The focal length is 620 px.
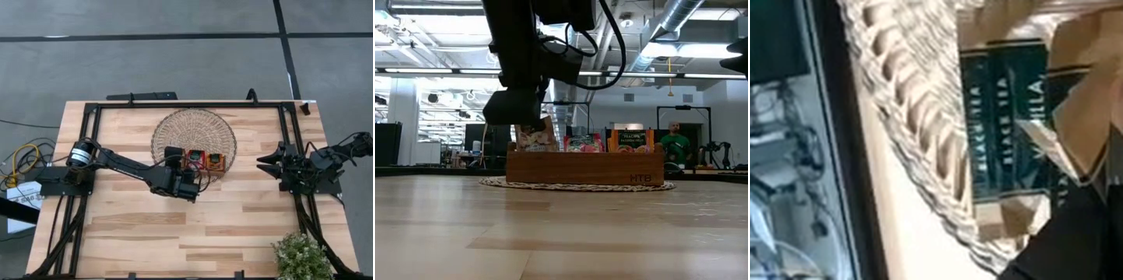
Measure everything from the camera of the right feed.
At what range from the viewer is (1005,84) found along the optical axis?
148 millimetres

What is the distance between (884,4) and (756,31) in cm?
227.3

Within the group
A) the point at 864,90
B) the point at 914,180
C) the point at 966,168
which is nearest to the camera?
the point at 966,168

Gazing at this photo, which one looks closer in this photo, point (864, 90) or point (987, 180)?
point (987, 180)

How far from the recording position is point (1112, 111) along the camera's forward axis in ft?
0.334

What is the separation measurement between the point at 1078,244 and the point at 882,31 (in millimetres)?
290

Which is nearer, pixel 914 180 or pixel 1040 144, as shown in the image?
pixel 1040 144

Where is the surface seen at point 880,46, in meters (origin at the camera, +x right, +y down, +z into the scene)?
(-0.030, -0.054, 0.362)

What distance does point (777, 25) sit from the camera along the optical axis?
2.533 m

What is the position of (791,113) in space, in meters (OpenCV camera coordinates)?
(-0.615, -0.120, 2.838)

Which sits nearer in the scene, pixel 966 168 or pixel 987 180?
pixel 987 180

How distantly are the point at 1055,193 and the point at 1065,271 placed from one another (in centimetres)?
7.6

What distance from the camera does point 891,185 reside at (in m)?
0.402

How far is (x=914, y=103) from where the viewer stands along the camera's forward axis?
1.132 feet

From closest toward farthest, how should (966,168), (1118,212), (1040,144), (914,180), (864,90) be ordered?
1. (1118,212)
2. (1040,144)
3. (966,168)
4. (914,180)
5. (864,90)

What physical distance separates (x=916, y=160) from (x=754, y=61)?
229.2 cm

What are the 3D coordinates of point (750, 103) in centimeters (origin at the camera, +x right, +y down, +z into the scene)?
(-78.6, -16.2, 286.2)

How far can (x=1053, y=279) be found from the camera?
2.80 inches

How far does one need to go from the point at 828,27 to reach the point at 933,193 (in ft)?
0.419

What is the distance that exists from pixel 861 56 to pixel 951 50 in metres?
0.102

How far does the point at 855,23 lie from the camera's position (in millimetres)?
383

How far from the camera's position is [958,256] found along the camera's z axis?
354 mm

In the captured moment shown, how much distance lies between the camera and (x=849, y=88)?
1.349 feet
